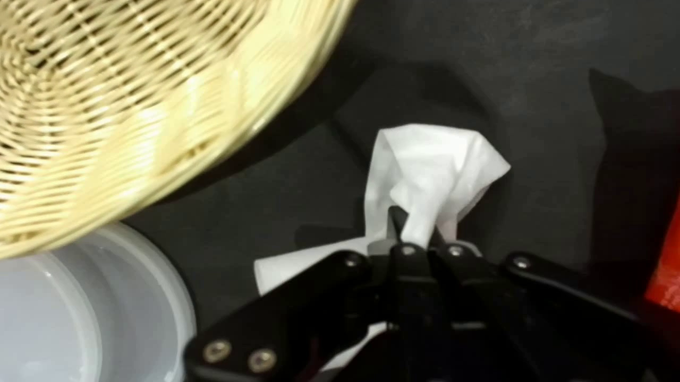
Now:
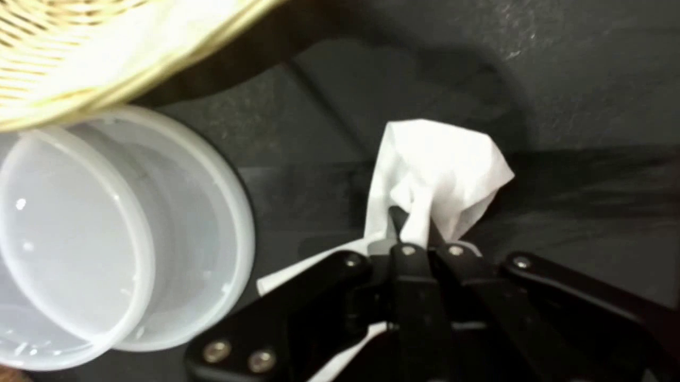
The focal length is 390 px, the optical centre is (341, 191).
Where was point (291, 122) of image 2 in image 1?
[231, 233]
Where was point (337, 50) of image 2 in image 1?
[271, 174]
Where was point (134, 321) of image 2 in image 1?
out of view
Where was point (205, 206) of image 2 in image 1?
[152, 302]
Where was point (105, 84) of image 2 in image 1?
[49, 232]
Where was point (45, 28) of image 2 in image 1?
[11, 150]
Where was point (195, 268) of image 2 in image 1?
[141, 358]
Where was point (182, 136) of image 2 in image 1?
[132, 242]
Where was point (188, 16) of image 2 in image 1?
[127, 168]
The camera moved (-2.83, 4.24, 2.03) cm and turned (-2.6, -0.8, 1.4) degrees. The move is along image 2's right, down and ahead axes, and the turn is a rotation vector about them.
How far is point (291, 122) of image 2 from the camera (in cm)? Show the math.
Match in image 1: (231, 233)
Lens distortion: small
Corrected for the turn = (231, 233) rotated by (2.6, 0.8, -1.4) degrees = (238, 218)
Shift in y = 218 − 122 = 96 px
Pixels from centre = 218 − 191 = 27 px
Depth = (focal length × move down − pixels from centre × move ahead) ÷ shift = (390 × 4.24 − 27 × 2.03) ÷ 96 = (1653.6 − 54.81) ÷ 96 = 1598.79 ÷ 96 = 16.7 cm
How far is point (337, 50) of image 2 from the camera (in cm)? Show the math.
Match in image 1: (271, 174)
Lens distortion: small
Corrected for the turn = (271, 174) rotated by (2.6, 0.8, -1.4) degrees = (276, 158)
Shift in y = 158 − 50 = 108 px
Pixels from centre = 158 − 191 = -33 px
Depth = (focal length × move down − pixels from centre × move ahead) ÷ shift = (390 × 4.24 − (-33) × 2.03) ÷ 108 = (1653.6 − (-66.99)) ÷ 108 = 1720.59 ÷ 108 = 15.9 cm
